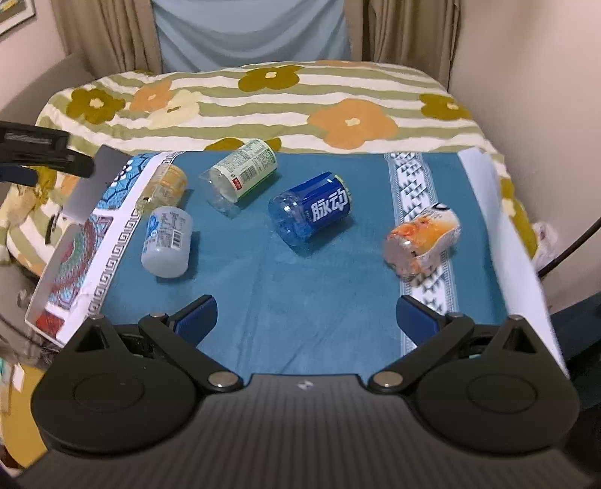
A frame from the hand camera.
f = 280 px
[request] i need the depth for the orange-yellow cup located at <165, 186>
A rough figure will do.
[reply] About 37 cm
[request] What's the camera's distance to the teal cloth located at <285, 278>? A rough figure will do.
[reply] About 33 cm
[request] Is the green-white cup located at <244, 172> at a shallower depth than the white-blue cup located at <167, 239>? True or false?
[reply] False
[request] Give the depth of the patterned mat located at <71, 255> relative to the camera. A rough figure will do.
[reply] About 35 cm
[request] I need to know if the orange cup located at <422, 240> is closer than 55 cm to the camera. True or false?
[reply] True
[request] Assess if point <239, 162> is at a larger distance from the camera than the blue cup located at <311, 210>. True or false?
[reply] True
